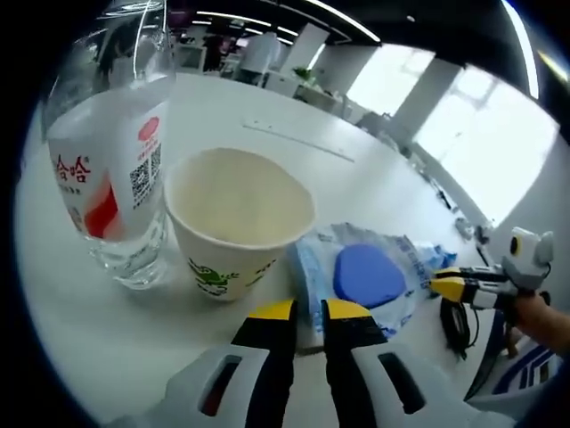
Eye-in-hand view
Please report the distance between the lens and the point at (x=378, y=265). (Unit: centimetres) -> It's 19.6 centimetres away.
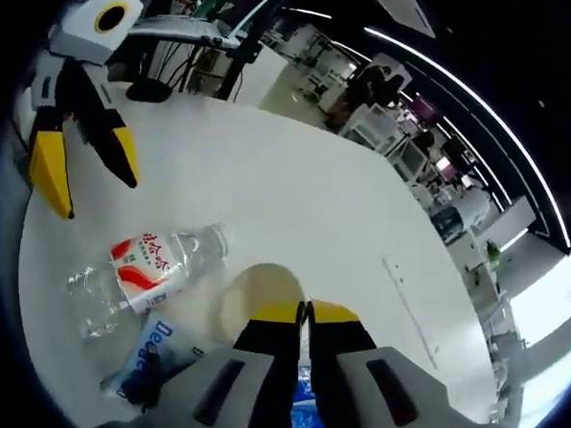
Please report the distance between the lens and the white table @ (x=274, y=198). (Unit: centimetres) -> It's 30.0 centimetres away.
